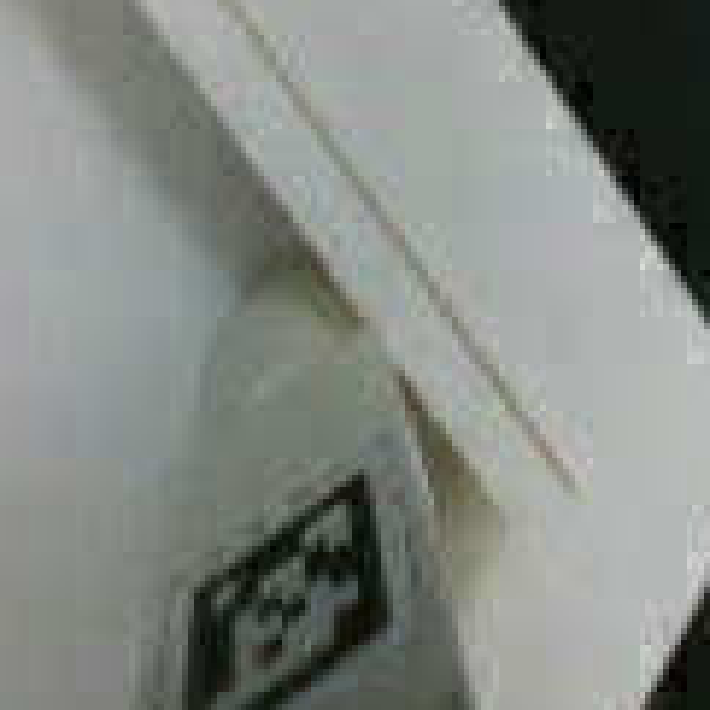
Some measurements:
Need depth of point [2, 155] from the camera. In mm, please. The distance between the lens and point [2, 155] is 133 mm.
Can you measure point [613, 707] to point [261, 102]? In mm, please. The vector from point [613, 707] to point [261, 102] has a length of 68 mm.
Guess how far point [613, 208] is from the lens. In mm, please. The range from the camera to point [613, 208] is 119 mm.
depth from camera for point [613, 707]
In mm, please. The camera is separated from point [613, 707] by 131 mm.
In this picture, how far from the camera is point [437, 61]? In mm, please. The camera is separated from point [437, 61] by 113 mm.
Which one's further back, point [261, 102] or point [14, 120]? As for point [261, 102] and point [14, 120], the farther away is point [14, 120].
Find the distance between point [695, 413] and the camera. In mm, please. The camera's distance to point [695, 413] comes out to 126 mm.
